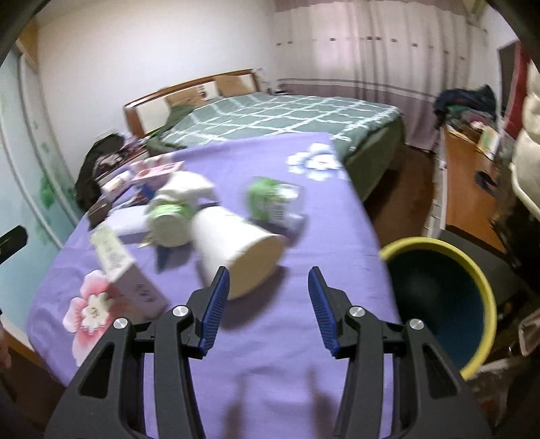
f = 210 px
As far as I can tell, point (203, 93) is 214cm from the camera.
The range from the camera to point (314, 247) is 23cm.
The depth at point (200, 219) is 21cm.
From the camera, point (380, 76) is more distant than point (124, 108) by 34cm.
The distance between the lens and point (241, 57) is 231cm.
Point (116, 204) sits 38cm from the camera.
